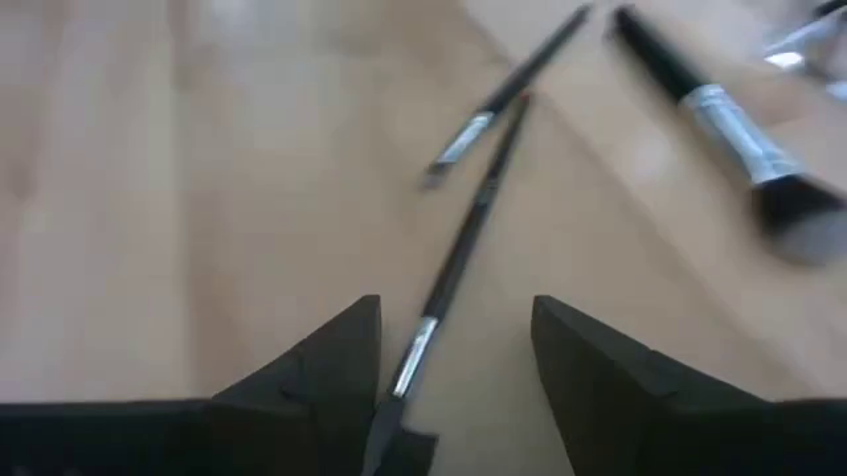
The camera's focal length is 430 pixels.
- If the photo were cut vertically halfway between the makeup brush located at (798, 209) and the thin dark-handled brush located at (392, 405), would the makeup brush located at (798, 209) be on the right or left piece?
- right
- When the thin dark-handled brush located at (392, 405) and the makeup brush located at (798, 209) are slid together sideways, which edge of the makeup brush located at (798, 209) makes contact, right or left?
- left
